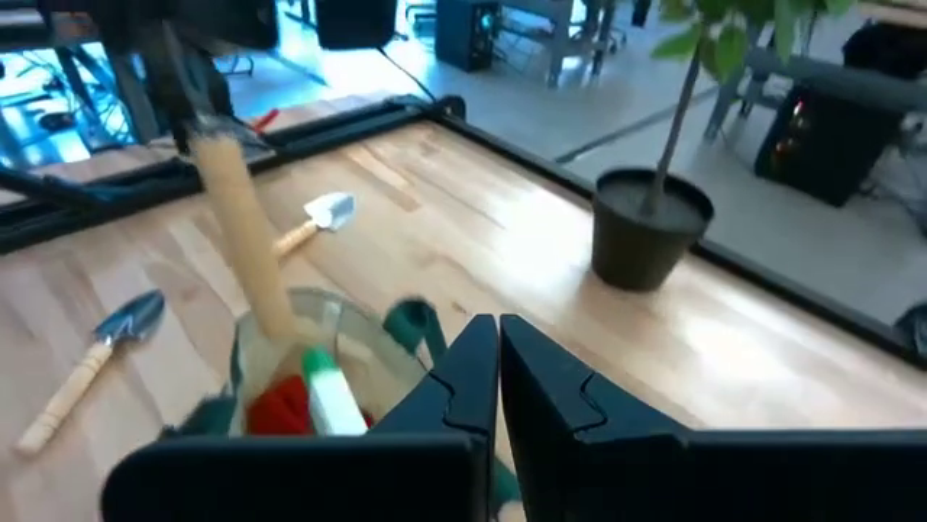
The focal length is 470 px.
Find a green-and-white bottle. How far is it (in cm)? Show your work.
Position in the image: (330, 399)
Edge pixels: (308, 404), (348, 385)
Apparent size = sqrt((348 - 308)^2 + (404 - 385)^2) = 44 px
Actual size: about 1.8 cm
Distance = focal length * actual size / apparent size = 470 * 1.8 / 44 = 19.2 cm
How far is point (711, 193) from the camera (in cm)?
244.4
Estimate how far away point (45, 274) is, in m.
0.475
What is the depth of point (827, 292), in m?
1.884
